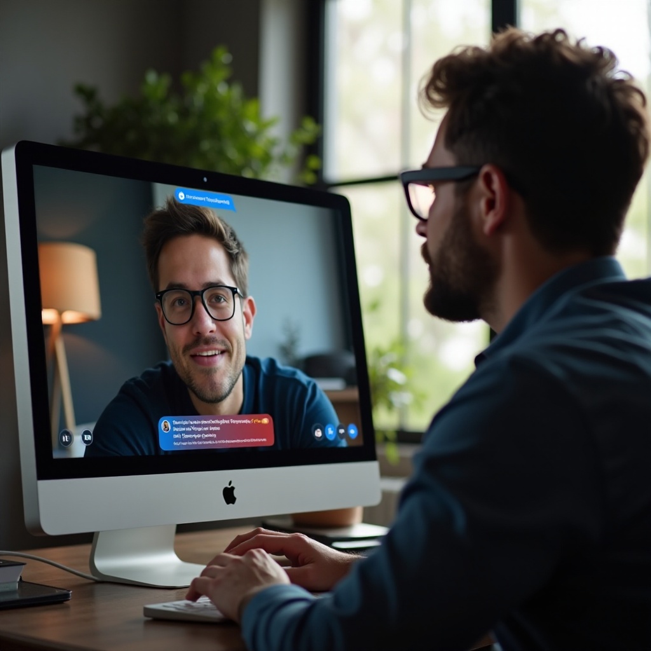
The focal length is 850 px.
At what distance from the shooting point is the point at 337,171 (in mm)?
3430

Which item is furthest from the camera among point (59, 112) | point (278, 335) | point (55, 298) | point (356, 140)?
point (356, 140)

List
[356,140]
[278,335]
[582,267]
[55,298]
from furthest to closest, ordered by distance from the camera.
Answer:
1. [356,140]
2. [278,335]
3. [55,298]
4. [582,267]

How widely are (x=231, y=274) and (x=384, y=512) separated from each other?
1.53 metres

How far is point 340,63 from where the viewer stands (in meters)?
3.41

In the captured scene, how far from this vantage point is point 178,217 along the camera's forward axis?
1346 mm

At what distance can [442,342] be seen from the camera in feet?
11.1

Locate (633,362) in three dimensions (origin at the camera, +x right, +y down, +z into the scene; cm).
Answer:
(28, 3, 76)

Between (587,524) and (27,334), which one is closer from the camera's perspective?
(587,524)

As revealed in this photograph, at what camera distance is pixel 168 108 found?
2631 millimetres

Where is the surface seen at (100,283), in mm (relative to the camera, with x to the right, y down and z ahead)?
(-337, -62, 1268)

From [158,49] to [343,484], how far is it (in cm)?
236

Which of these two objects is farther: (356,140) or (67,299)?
(356,140)

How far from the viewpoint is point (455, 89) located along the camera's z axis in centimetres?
101

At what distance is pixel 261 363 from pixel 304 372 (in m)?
0.10

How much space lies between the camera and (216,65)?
8.86 ft

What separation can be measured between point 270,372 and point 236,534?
61cm

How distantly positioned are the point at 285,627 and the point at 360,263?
2.65 m

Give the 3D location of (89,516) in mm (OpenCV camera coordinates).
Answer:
(-325, 263, 1167)

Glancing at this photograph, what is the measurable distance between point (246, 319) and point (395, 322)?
2097mm

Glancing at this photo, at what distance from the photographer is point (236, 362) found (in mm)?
1359

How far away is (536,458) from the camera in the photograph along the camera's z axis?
2.26 ft
